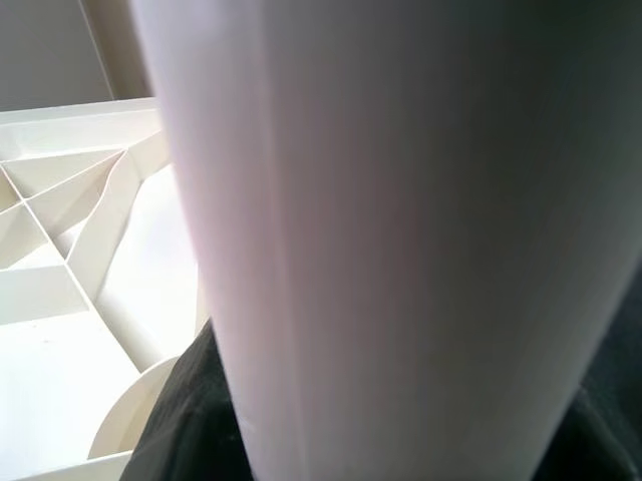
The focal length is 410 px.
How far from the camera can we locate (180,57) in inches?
2.20

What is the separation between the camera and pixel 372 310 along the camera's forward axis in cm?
5.6

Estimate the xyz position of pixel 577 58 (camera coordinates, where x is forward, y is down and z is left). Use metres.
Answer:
(0.044, -0.019, -0.028)

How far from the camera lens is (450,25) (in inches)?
1.67

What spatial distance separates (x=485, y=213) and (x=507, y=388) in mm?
29

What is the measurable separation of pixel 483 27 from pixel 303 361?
50mm

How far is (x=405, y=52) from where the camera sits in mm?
44

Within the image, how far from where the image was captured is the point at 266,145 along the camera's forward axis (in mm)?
53

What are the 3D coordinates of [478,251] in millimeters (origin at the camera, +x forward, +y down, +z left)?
(51, 2, -20)

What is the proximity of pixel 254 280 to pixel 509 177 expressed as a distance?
0.124 ft

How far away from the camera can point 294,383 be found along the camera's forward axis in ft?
0.213

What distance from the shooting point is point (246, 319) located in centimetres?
6.6

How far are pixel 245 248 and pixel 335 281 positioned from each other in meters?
0.015

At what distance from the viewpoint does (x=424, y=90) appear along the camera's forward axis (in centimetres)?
4.5

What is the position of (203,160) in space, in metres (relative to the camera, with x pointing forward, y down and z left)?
(0.061, -0.011, 0.018)

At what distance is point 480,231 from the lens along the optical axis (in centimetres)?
5.0
